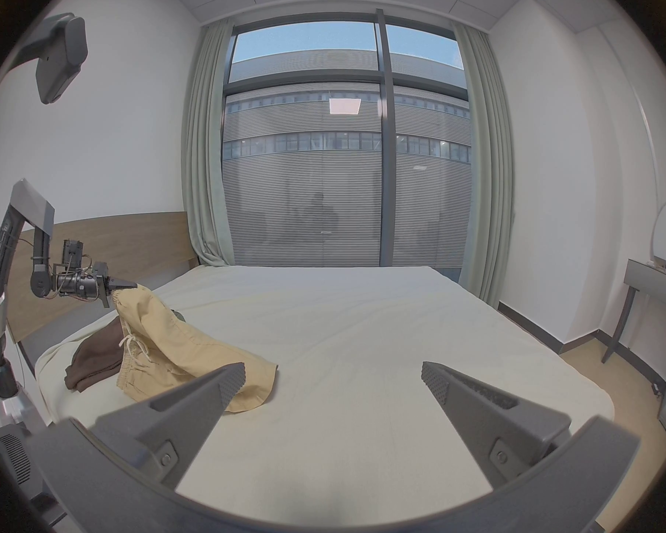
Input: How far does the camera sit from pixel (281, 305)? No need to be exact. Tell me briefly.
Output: The distance from the camera to pixel (281, 305) is 82 cm.
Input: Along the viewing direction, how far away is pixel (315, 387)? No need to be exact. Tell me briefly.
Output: From where the picture was taken, pixel (315, 387) is about 41 cm away.
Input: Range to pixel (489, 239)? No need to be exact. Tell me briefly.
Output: The distance between the lens and pixel (489, 239) is 130 cm.
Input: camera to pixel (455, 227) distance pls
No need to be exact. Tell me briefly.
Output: Pixel (455, 227) sits 144 cm from the camera.
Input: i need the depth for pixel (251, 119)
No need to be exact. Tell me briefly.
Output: From where the picture was taken, pixel (251, 119) is about 132 cm away.
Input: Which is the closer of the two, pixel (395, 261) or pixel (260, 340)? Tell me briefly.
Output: In the comparison between pixel (395, 261) and pixel (260, 340), the closer to the camera is pixel (260, 340).
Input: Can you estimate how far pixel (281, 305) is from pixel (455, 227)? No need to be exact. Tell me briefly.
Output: The estimated distance from pixel (281, 305) to pixel (455, 227) is 150 cm.
